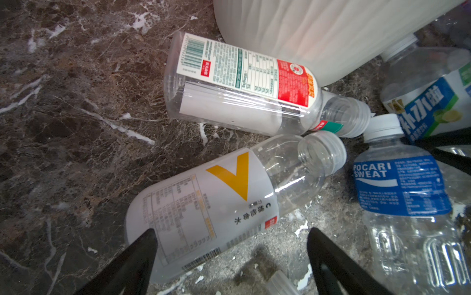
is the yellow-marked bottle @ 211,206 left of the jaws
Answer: yes
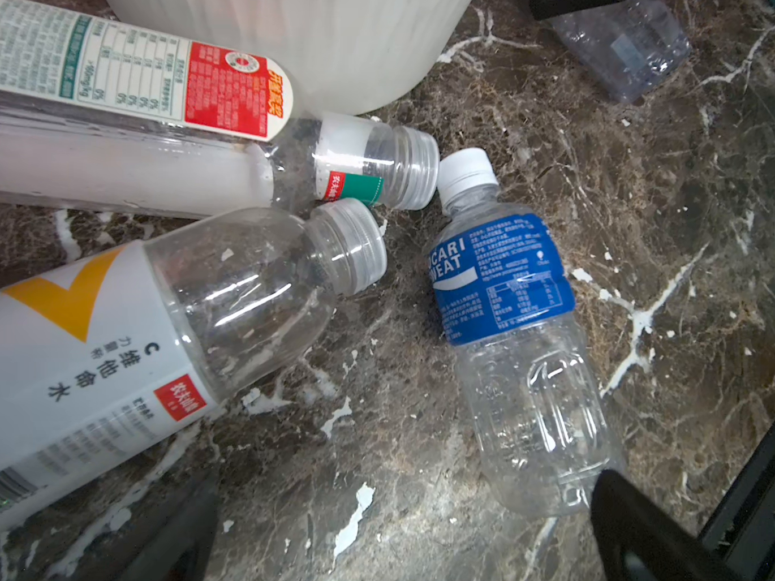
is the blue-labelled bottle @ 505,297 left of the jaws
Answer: no
